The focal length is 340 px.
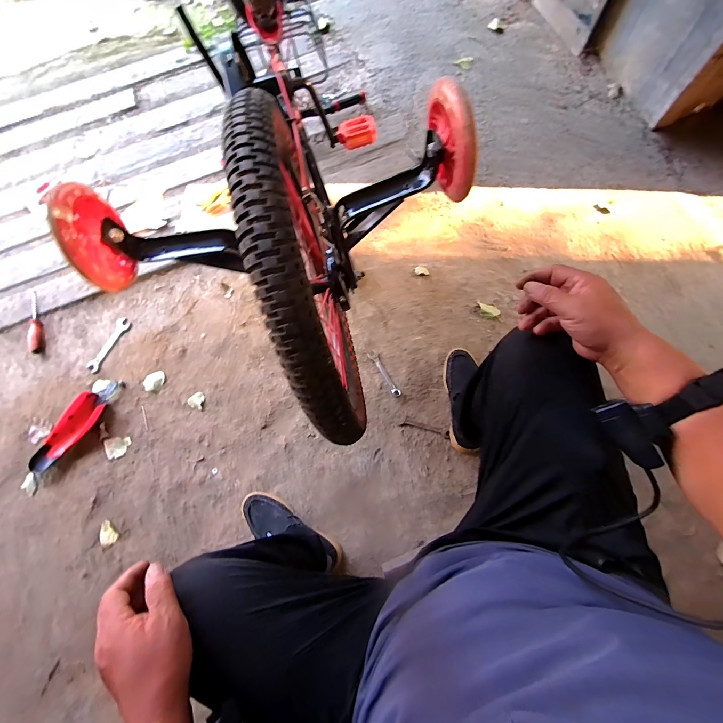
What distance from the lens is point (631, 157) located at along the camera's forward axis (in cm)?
109.5

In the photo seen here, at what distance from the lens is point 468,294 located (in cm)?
100.4

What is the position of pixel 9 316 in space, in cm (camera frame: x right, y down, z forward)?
(-106.1, -13.4, 101.2)

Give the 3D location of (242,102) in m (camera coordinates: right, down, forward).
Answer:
(-0.120, -0.261, 0.338)

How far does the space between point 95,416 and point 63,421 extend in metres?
0.078

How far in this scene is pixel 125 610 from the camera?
333mm

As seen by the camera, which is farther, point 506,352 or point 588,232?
point 588,232

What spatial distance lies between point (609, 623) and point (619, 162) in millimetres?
1379

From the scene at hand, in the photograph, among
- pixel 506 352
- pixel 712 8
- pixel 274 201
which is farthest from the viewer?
pixel 712 8

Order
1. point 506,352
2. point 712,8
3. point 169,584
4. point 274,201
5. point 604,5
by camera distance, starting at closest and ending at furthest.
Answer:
1. point 274,201
2. point 169,584
3. point 506,352
4. point 712,8
5. point 604,5

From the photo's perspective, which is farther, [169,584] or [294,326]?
[169,584]

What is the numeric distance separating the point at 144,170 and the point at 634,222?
161.0cm

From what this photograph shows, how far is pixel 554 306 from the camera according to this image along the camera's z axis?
37.2 cm

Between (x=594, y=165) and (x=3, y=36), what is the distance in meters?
2.501

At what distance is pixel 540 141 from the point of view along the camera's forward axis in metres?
1.127

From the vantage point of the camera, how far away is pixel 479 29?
4.170ft

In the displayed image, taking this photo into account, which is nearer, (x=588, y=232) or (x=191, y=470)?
(x=191, y=470)

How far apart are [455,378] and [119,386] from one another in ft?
3.086

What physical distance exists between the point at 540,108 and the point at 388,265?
0.788 meters

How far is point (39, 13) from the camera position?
5.027 feet

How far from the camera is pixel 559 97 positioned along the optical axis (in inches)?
45.56

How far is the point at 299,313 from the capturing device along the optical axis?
30.8 cm

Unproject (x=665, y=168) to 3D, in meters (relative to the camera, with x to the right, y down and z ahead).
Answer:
(0.990, -0.629, 1.091)
